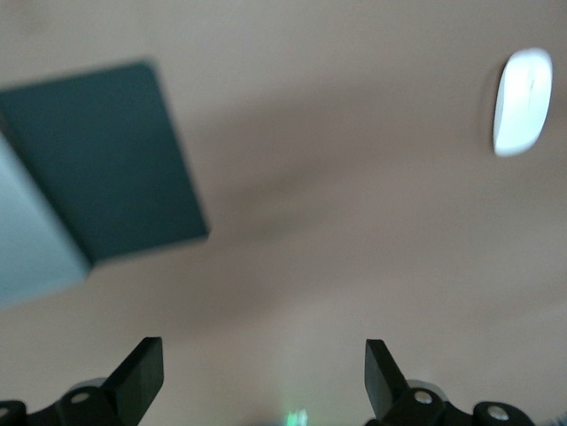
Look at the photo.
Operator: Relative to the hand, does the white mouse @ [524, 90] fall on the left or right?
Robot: right
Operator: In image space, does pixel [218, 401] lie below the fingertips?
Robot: yes
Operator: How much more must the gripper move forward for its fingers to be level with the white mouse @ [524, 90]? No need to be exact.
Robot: 23 centimeters
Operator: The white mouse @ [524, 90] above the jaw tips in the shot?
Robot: yes
